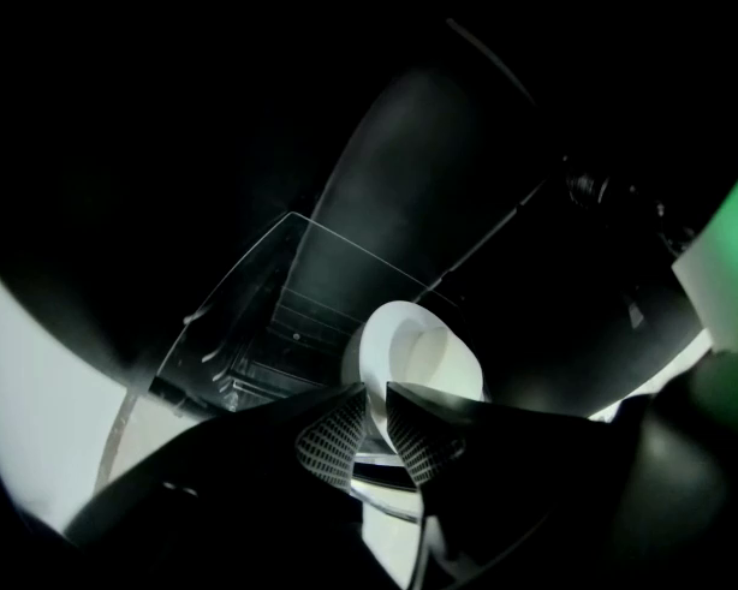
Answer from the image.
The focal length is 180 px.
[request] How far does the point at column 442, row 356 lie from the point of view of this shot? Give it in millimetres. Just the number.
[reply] 125
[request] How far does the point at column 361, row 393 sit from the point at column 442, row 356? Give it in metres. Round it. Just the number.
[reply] 0.07
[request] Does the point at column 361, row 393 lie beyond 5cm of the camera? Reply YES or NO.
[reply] YES.
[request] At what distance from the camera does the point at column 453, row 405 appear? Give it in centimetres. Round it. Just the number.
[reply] 6
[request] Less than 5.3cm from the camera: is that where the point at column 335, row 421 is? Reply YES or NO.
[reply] NO.
